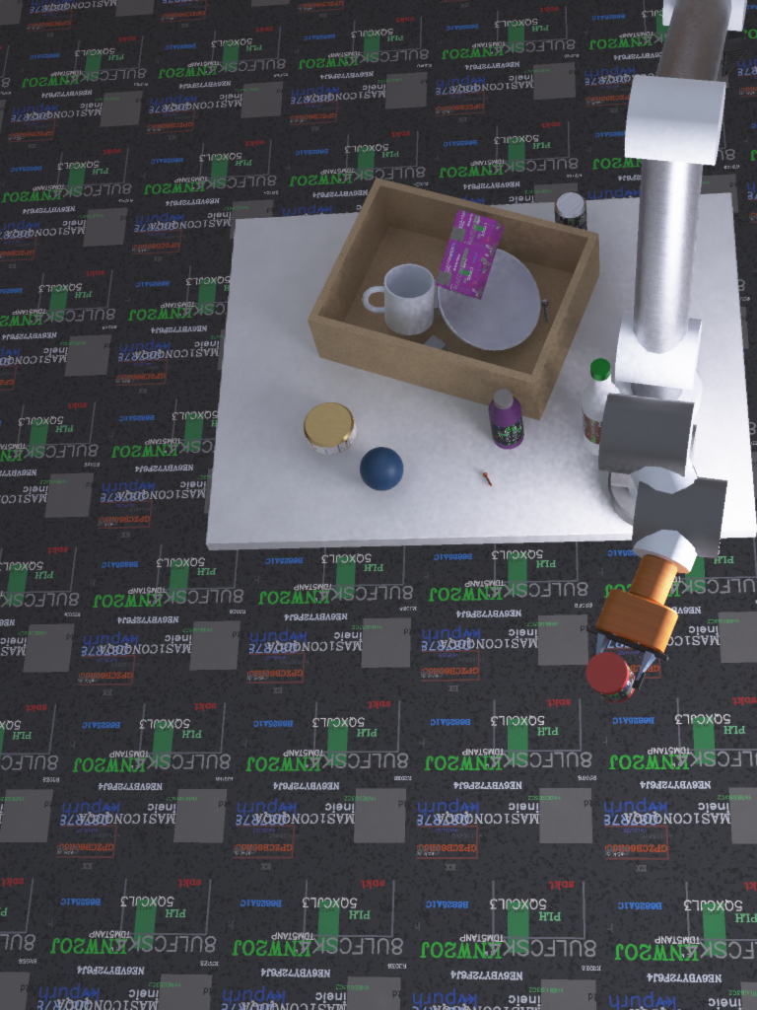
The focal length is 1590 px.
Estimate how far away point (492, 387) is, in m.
2.576
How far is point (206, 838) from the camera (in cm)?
329.8
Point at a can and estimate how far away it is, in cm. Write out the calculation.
Location: (329, 428)
Edge pixels: (321, 403), (338, 453)
Span in pixels = sqrt((338 - 321)**2 + (453 - 403)**2) = 53 px
Real span ~ 8.9 cm
Distance = focal length * real span / span in pixels = 1590 * 8.9 / 53 = 267.0 cm
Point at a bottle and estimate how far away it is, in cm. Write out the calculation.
Location: (610, 677)
Edge pixels: (596, 691), (625, 663)
Span in pixels = sqrt((625 - 596)**2 + (691 - 663)**2) = 40 px
Real span ~ 5.3 cm
Distance = focal length * real span / span in pixels = 1590 * 5.3 / 40 = 210.7 cm
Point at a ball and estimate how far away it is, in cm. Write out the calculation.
Location: (381, 468)
Edge pixels: (360, 468), (403, 468)
Span in pixels = 403 - 360 = 43 px
Real span ~ 7.0 cm
Distance = focal length * real span / span in pixels = 1590 * 7.0 / 43 = 258.8 cm
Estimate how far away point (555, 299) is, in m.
2.710
